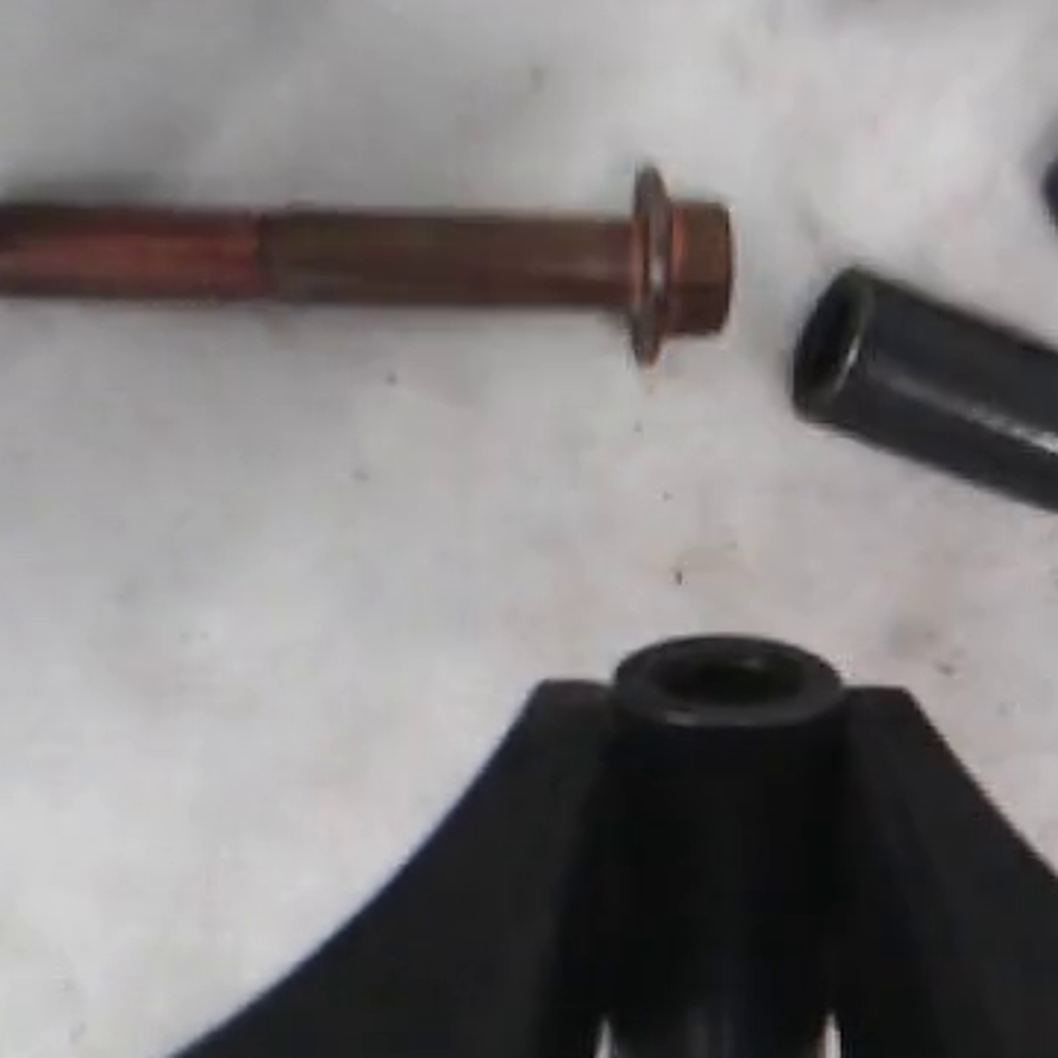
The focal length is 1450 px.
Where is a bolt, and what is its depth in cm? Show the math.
Location: (662, 265)
Edge pixels: (40, 202), (732, 274)
Apparent size = √((732 − 40)² + (274 − 202)²) = 696 px
Actual size ≈ 6.5 cm
Depth = focal length × actual size ÷ apparent size = 1450 × 6.5 ÷ 696 = 13.5 cm
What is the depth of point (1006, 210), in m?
0.158
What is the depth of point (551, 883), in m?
0.085
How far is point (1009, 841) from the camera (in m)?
0.091
